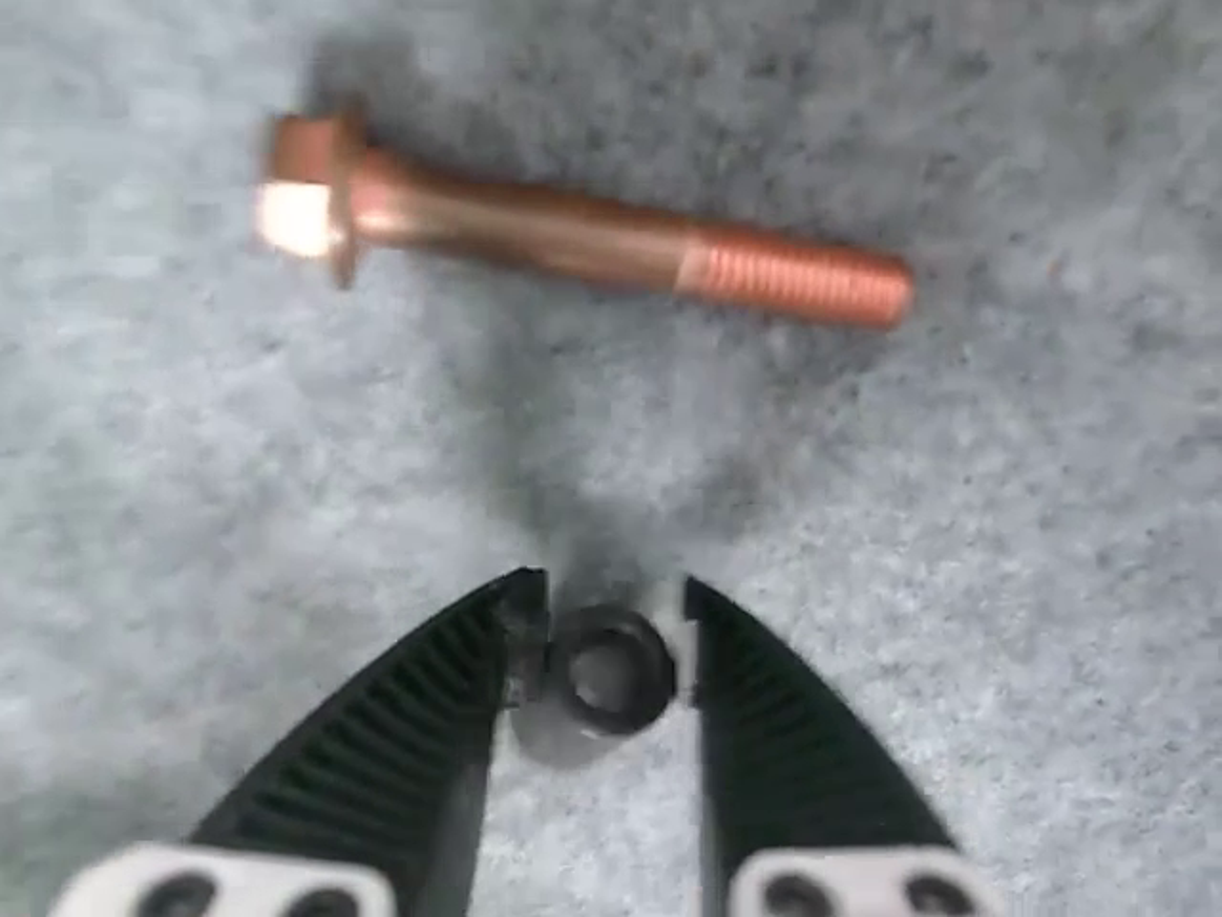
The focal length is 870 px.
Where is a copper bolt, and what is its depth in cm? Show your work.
Pixel: (573, 226)
Endpoints: (263, 176), (814, 322)
Size in pixels = √((814 − 263)² + (322 − 176)²) = 570 px
Actual size ≈ 6.5 cm
Depth = focal length × actual size ÷ size in pixels = 870 × 6.5 ÷ 570 = 9.9 cm
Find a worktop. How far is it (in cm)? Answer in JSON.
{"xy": [1070, 574], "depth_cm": 13.7}
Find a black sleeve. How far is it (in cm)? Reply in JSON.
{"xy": [613, 671], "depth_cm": 11.3}
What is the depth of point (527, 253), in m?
0.10
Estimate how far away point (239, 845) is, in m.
0.08
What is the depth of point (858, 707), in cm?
15.0
